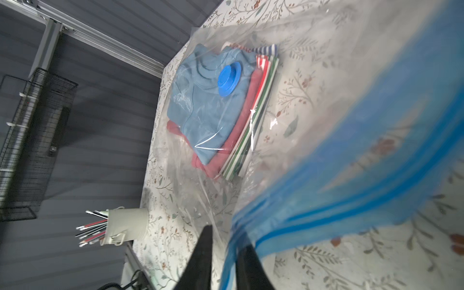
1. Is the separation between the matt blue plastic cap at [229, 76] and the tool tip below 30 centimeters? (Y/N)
Y
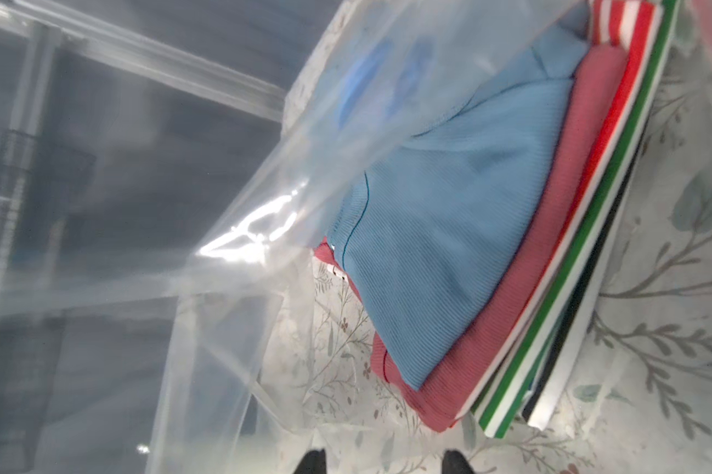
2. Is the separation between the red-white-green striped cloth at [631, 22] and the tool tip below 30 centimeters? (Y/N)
Y
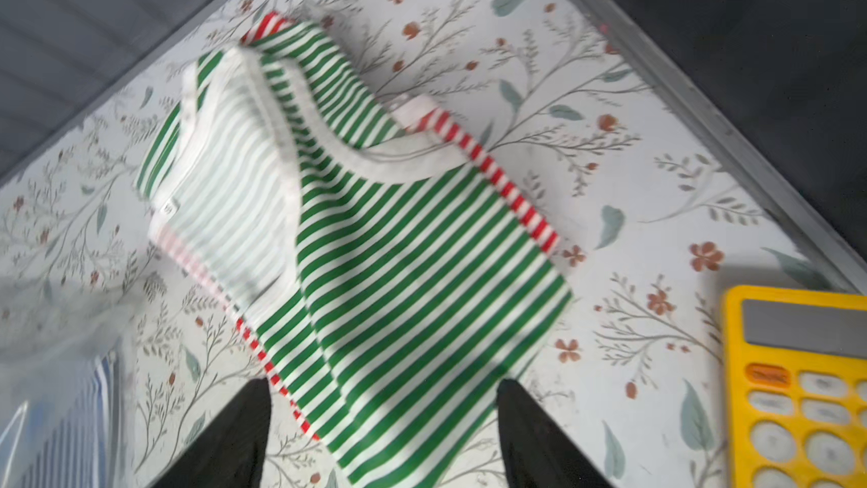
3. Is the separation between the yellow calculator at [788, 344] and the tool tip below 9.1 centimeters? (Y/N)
N
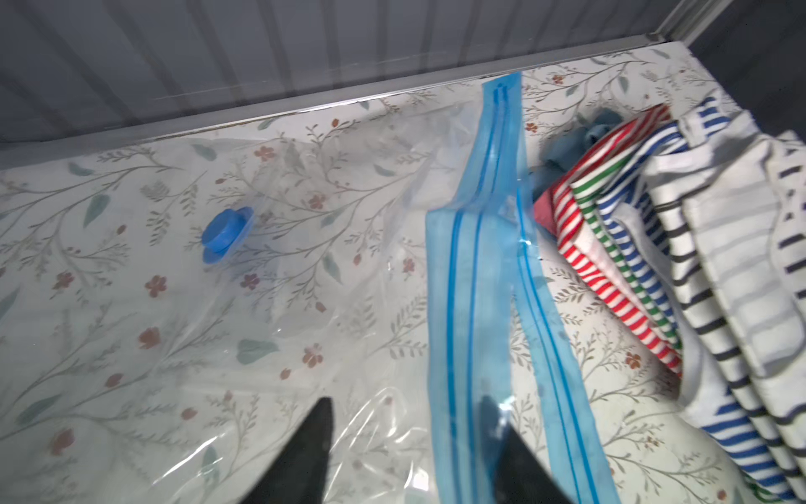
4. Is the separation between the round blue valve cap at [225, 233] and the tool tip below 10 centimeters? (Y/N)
N
